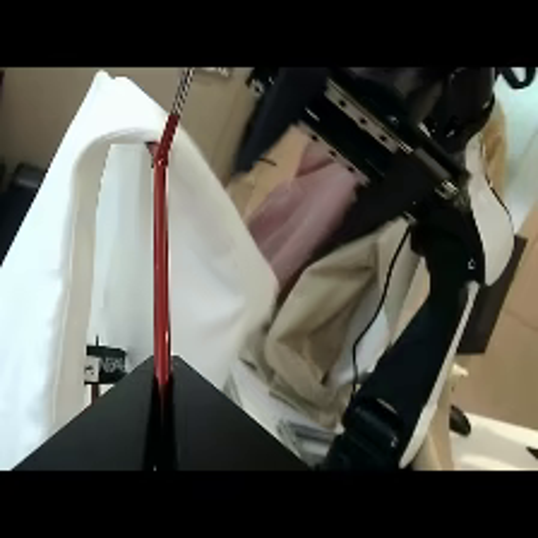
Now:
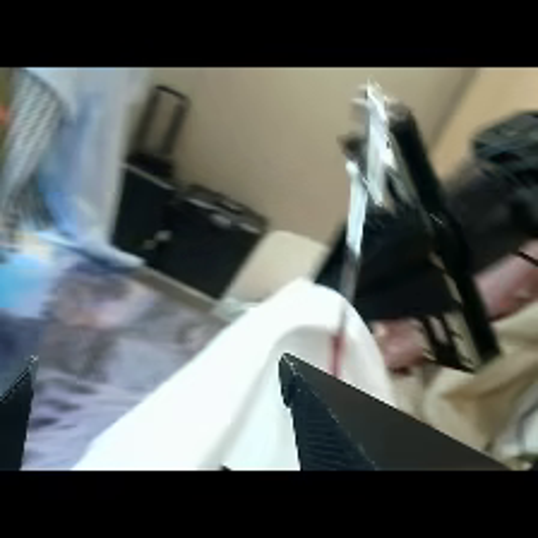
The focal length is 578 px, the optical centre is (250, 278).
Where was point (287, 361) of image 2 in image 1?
on the gripper
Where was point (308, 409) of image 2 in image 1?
on the gripper
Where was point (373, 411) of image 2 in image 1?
on the gripper
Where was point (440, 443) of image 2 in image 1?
on the gripper
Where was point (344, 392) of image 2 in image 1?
on the gripper
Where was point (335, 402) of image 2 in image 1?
on the gripper
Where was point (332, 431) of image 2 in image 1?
on the gripper
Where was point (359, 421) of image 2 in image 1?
on the gripper
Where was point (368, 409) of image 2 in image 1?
on the gripper
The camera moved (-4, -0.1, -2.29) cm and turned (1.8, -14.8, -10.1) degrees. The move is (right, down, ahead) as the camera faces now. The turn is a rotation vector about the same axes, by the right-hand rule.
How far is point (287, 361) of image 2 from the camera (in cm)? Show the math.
Same point in image 1: it moves with the camera, so can't triangulate
Depth by eye ≈ 16.1 cm
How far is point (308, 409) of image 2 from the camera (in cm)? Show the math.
Same point in image 1: it moves with the camera, so can't triangulate
Depth by eye ≈ 14.3 cm
